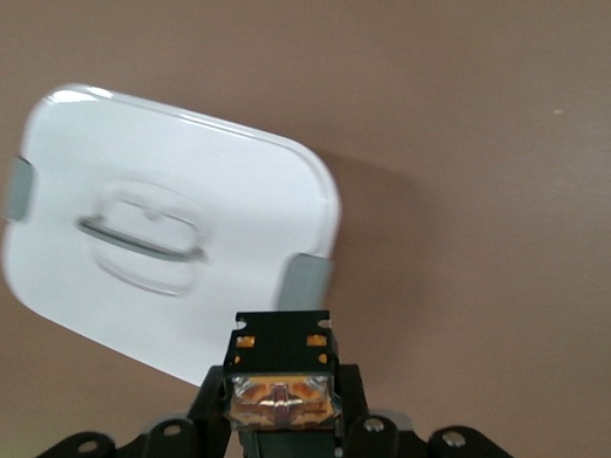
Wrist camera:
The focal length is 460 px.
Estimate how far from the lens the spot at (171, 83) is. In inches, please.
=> 22.6in, roughly.
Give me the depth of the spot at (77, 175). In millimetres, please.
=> Roughly 442mm from the viewpoint.
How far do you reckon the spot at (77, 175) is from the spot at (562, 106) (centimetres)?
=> It's about 48.6cm.
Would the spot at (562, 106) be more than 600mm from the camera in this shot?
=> no
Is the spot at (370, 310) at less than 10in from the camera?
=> no
